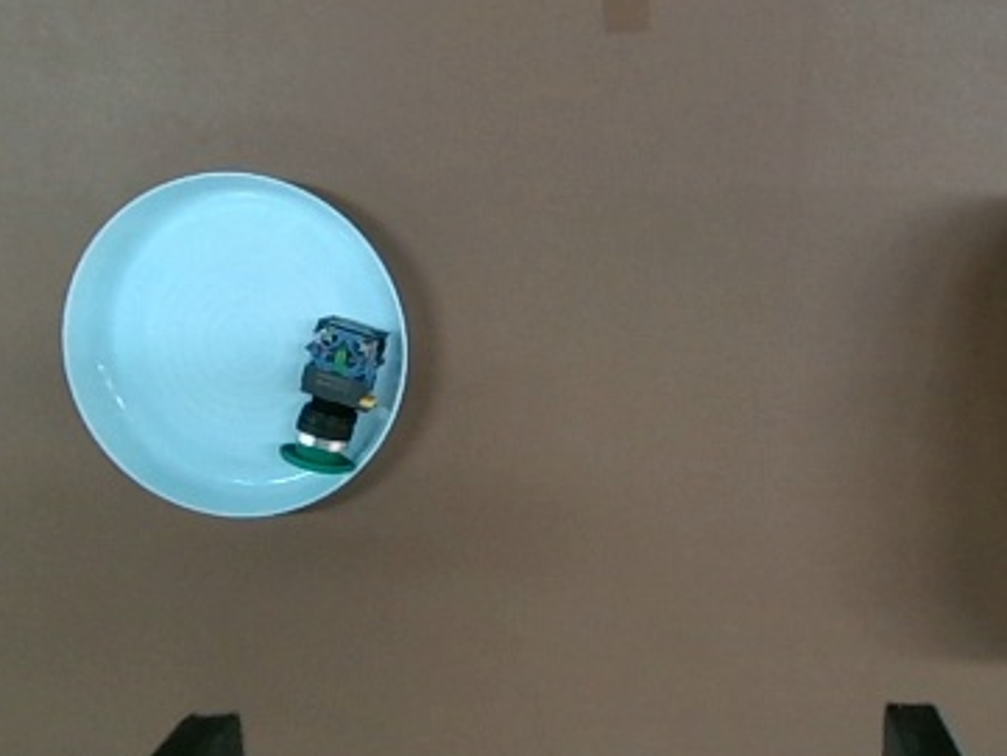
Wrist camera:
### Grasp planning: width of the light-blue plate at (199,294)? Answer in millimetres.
About 184 mm.

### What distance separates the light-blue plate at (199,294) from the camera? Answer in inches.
About 23.1 in.

